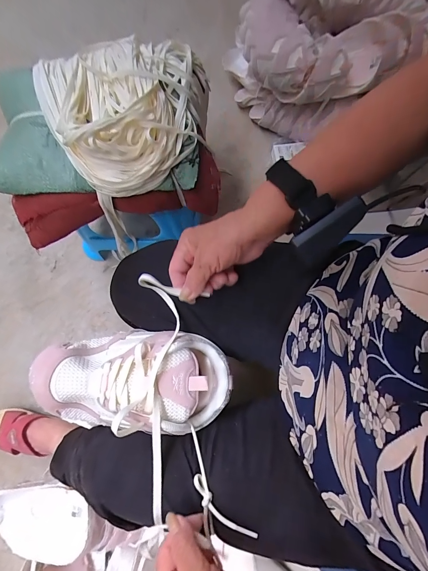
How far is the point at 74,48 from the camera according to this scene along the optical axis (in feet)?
3.483

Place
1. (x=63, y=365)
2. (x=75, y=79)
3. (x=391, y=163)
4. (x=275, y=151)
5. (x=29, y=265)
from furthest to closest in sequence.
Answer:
(x=275, y=151) → (x=29, y=265) → (x=75, y=79) → (x=63, y=365) → (x=391, y=163)

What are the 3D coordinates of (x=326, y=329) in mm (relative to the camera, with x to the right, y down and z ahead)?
(110, 42, 287)

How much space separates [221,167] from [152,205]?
1.342 feet

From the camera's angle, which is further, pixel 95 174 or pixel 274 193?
pixel 95 174

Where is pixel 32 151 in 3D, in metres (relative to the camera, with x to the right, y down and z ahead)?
(-0.287, -0.212, 0.467)

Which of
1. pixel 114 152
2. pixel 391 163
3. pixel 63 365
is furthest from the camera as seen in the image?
pixel 114 152

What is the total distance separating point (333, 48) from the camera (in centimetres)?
66.5

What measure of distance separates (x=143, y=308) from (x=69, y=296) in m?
0.468

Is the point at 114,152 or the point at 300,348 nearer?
the point at 300,348

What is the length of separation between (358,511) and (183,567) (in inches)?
6.09

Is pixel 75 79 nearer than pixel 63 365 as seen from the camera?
No

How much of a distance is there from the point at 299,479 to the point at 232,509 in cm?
7.5

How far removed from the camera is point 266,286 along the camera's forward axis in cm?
34.4

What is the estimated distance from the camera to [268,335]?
364 millimetres

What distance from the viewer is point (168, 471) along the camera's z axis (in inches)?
12.07

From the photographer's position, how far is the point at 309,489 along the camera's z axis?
29.8 centimetres

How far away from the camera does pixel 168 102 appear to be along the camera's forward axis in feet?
1.596

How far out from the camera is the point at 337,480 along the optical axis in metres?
0.266

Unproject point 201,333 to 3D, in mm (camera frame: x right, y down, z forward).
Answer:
(-16, 61, 373)

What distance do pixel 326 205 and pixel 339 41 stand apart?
0.652m

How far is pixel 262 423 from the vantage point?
0.346m

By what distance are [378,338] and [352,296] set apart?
8.6 cm
